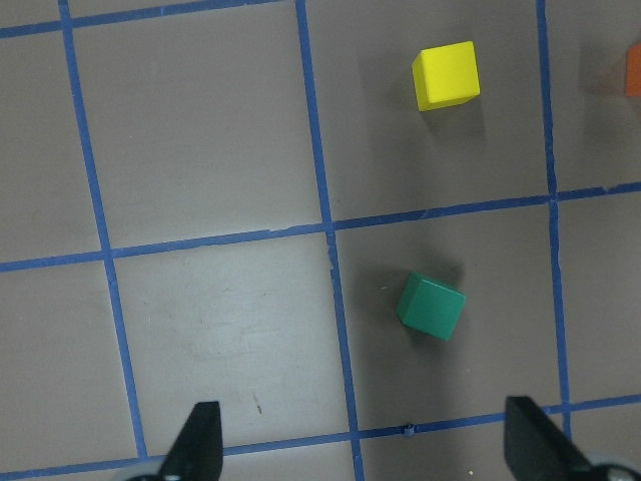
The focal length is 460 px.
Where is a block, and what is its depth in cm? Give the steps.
Location: (446, 74)
Edge pixels: (415, 82), (477, 70)
Size in the image = √((477 - 415)² + (82 - 70)²) = 63 px
Physical size ≈ 5.8 cm
Depth = focal length × physical size / size in the image = 460 × 5.8 / 63 = 42.3 cm
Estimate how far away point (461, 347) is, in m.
0.51
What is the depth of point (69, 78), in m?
0.47
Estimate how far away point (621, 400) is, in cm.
52.5
